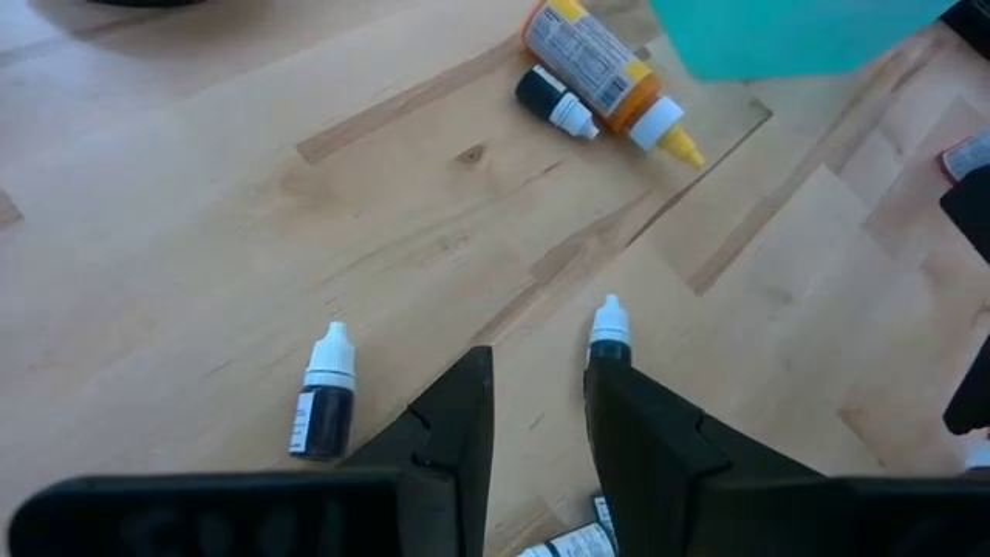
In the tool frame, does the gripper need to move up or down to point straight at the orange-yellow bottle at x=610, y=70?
Up
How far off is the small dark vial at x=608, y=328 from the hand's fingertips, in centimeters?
Roughly 11.2 centimeters
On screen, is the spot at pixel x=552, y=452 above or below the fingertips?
Below
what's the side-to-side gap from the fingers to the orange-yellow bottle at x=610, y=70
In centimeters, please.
Right 4.6 centimeters
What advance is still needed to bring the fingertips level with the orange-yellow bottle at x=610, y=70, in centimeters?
Roughly 18.0 centimeters
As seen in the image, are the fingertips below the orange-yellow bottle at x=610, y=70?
Yes
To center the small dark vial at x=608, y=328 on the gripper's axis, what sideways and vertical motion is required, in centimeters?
Right 3.7 centimeters, down 3.7 centimeters
